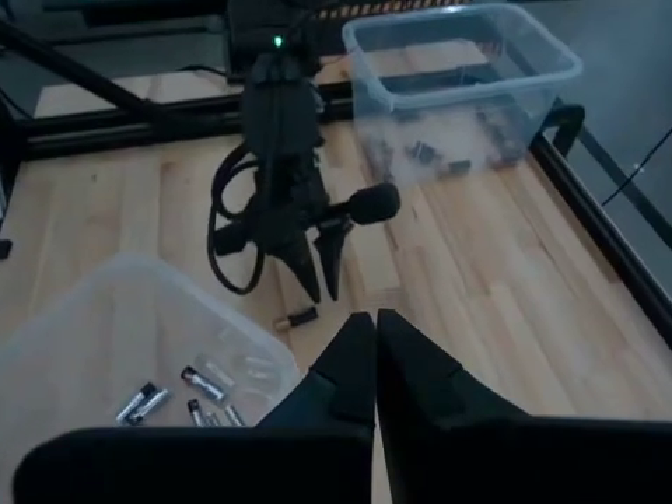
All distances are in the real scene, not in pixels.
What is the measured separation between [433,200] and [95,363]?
1.443ft

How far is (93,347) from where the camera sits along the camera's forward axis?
1.511ft

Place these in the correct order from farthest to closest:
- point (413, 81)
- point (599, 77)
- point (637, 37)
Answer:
point (637, 37) > point (599, 77) > point (413, 81)

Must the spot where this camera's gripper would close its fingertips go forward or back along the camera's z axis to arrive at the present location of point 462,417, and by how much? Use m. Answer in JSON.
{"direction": "back", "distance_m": 0.050}

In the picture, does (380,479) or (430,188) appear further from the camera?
(430,188)

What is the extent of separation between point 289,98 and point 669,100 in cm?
256.7

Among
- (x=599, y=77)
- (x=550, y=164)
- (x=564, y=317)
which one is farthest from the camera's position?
(x=599, y=77)

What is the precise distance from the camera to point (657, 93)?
2.255 meters

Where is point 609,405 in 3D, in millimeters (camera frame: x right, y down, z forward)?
(263, 148, 443)

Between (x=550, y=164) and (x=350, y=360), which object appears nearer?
(x=350, y=360)

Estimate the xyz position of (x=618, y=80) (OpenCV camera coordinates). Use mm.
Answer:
(1415, -862, 2321)

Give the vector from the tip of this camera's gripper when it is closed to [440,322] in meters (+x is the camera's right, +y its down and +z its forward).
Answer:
(0.105, 0.057, 0.383)

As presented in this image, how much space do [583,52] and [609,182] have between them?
1.043 meters

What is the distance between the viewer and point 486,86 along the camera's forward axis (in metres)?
0.505

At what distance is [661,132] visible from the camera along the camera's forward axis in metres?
2.078

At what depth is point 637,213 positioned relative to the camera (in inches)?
69.69

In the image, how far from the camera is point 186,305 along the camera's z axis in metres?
0.495

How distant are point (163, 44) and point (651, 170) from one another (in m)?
2.333

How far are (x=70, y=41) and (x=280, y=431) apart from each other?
111.15 inches

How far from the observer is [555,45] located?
56.3cm

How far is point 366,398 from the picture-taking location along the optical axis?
0.066 m

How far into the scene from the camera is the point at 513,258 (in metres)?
0.548

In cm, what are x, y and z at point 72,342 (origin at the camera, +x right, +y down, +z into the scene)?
(-27.8, 9.5, 46.4)

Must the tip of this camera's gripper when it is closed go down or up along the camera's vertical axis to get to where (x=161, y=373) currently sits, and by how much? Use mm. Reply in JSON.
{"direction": "down", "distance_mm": 102}

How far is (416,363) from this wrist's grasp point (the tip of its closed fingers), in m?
0.033

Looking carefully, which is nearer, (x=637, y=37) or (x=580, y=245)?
(x=580, y=245)

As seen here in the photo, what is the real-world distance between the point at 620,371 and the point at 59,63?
0.719m
